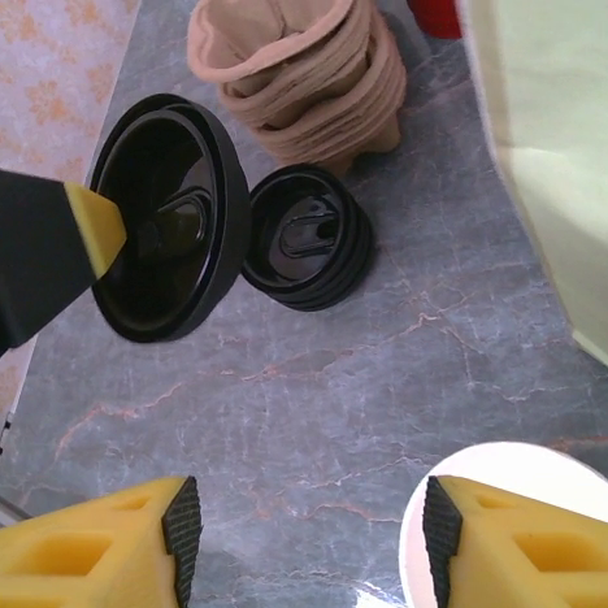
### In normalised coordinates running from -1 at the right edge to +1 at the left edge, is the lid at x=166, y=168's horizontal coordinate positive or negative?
positive

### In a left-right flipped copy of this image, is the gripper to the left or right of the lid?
left

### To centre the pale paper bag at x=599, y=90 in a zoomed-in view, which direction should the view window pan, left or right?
right

